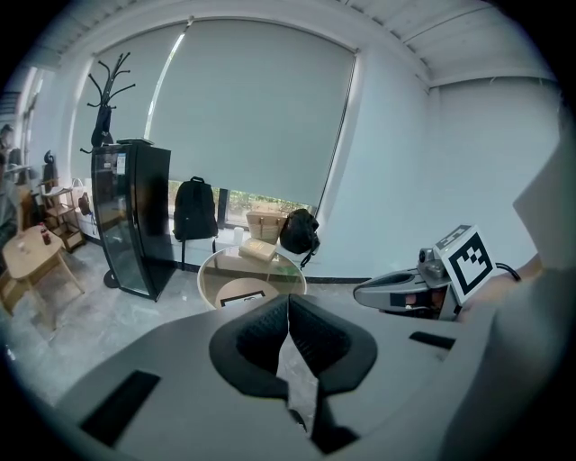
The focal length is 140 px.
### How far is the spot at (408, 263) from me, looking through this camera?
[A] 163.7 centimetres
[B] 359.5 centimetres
[A]

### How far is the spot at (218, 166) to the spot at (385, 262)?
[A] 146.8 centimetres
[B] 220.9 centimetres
[B]

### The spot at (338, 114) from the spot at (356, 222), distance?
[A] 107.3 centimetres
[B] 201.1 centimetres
[A]

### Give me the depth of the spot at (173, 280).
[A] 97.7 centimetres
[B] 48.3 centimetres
[A]

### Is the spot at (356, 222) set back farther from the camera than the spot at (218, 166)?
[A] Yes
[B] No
[A]

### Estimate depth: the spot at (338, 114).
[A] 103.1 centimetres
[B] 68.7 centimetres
[A]

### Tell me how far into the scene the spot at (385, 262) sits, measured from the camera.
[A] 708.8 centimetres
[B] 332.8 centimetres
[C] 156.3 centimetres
[C]

